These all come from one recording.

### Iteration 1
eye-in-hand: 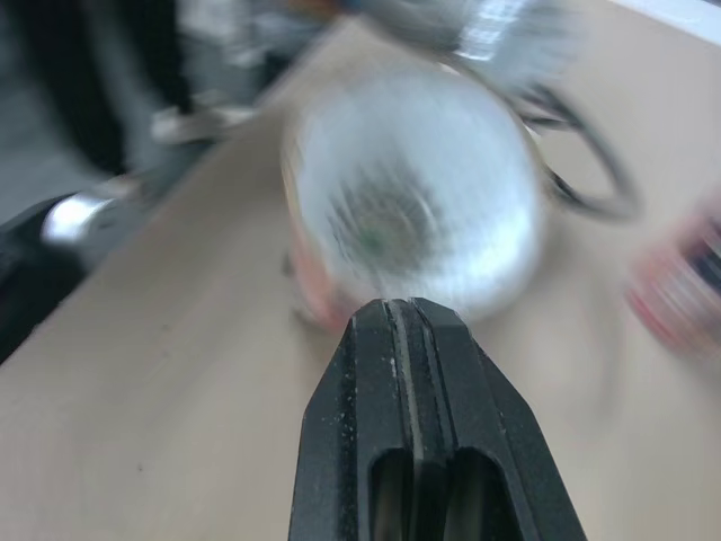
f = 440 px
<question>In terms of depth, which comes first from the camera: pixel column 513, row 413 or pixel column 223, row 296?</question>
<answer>The nearer one is pixel column 513, row 413.</answer>
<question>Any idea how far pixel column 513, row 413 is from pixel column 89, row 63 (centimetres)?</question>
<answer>About 106.4 cm, straight-line.</answer>
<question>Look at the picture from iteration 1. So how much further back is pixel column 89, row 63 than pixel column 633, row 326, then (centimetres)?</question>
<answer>My estimate is 59.1 cm.</answer>
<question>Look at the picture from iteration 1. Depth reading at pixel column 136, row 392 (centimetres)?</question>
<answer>About 20.3 cm from the camera.</answer>

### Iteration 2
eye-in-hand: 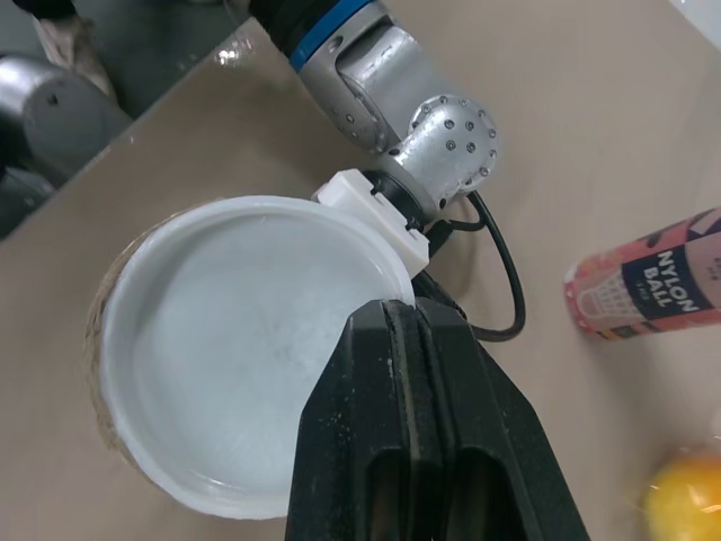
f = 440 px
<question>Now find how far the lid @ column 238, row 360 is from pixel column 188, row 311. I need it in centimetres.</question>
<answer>Straight line: 1.6 cm.</answer>
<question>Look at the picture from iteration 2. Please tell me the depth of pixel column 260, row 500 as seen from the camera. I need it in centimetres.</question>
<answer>9.5 cm from the camera.</answer>
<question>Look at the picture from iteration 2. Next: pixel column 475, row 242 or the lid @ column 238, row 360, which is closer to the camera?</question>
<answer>The lid @ column 238, row 360 is closer to the camera.</answer>
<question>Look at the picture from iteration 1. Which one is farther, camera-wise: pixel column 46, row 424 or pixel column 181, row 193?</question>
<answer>Pixel column 181, row 193 is farther.</answer>
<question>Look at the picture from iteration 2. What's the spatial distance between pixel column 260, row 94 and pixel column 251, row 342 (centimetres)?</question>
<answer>It comes to 22.0 cm.</answer>
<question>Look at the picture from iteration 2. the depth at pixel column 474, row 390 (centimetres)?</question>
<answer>It's roughly 6.4 cm from the lens.</answer>
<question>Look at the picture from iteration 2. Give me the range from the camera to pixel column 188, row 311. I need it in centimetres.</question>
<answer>It's 10.0 cm away.</answer>
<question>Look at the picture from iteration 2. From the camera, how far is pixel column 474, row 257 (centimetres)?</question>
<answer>It's about 30.1 cm away.</answer>
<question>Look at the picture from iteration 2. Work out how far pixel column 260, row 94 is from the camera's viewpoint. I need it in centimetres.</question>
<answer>It's 27.8 cm away.</answer>
